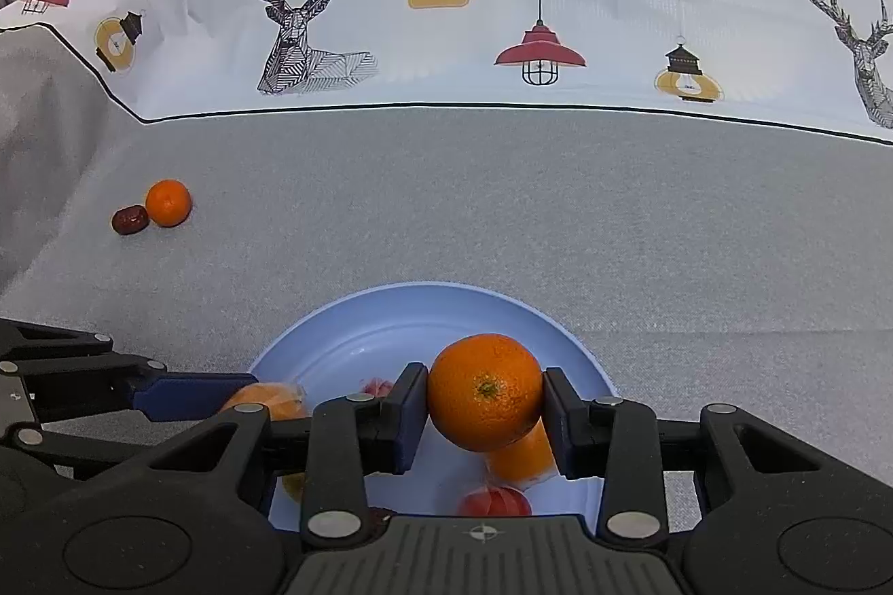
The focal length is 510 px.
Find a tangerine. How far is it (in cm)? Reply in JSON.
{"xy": [483, 390], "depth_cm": 13.0}
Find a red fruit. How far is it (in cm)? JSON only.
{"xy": [495, 500], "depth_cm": 20.2}
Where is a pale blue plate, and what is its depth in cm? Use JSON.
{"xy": [367, 335], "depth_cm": 27.3}
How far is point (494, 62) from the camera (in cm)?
44.5
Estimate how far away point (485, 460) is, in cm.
23.4
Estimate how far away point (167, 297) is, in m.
0.30
